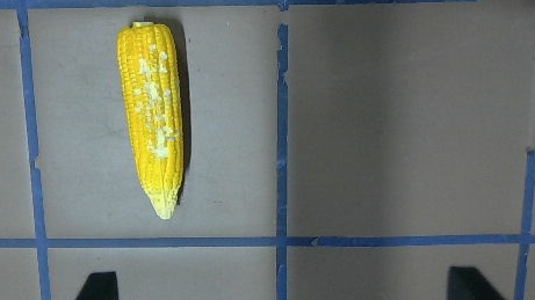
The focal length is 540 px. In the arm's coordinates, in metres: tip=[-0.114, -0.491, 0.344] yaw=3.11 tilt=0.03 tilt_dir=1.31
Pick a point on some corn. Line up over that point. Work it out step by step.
Corn: pixel (152, 117)
Where the gripper would land: (255, 97)
Gap right in the picture ≈ -0.089 m
Gap up in the picture ≈ -0.010 m
Picture right, in the arm's axes = (cos(yaw), sin(yaw)) = (cos(3.11), sin(3.11)) = (-1.000, 0.032)
Picture up, in the arm's axes = (-sin(yaw), cos(yaw)) = (-0.032, -1.000)
Move = gap right × picture right + gap up × picture up = -0.089 × (-1.000, 0.032) + (-0.010) × (-0.032, -1.000) = (0.089, 0.007) m
Target = tip + move = (-0.114, -0.491) + (0.089, 0.007) = (-0.025, -0.484) m
Distance to move = √(0.089² + 0.007²) = 0.089 m
Lined up before moving (within 0.02 m)? 0.089 ≥ 0.02, so no
